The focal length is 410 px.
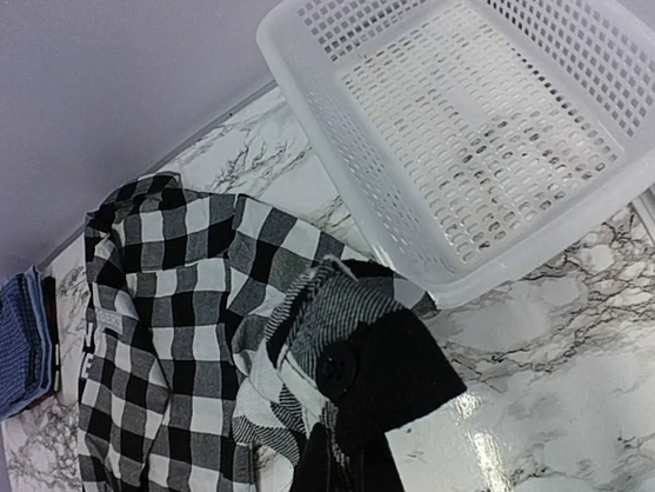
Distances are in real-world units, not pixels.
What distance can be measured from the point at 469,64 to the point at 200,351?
0.413m

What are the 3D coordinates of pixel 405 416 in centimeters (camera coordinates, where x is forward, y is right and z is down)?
(7.5, 1.5, 3.4)

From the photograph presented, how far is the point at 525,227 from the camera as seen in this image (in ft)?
1.015

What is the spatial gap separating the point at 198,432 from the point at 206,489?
0.063 m

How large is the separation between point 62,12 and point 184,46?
5.95 inches

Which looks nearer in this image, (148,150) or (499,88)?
(499,88)

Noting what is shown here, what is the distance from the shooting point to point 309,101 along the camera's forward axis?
1.056ft

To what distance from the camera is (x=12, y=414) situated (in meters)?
0.540

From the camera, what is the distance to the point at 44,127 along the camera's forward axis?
0.431 m

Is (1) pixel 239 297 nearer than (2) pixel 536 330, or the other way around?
(2) pixel 536 330

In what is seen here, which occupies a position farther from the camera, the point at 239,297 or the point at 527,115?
the point at 239,297

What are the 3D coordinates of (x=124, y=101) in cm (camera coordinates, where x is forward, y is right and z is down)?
(45.2, -26.1, -18.3)

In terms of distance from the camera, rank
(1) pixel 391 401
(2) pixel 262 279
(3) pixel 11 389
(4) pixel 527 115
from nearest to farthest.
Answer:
(1) pixel 391 401 → (4) pixel 527 115 → (2) pixel 262 279 → (3) pixel 11 389

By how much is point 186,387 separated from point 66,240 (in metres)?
0.418

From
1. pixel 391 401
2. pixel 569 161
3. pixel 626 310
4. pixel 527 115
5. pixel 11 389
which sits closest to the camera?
pixel 391 401

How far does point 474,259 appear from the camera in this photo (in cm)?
32.2

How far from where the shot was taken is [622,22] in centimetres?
21.4

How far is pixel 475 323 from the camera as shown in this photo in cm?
31.1

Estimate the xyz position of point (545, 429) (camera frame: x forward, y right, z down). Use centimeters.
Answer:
(26.2, 16.8, 14.3)

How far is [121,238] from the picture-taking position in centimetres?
52.0

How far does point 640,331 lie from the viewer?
9.73 inches

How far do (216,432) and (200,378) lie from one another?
6.1cm

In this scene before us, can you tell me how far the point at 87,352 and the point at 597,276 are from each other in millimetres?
620
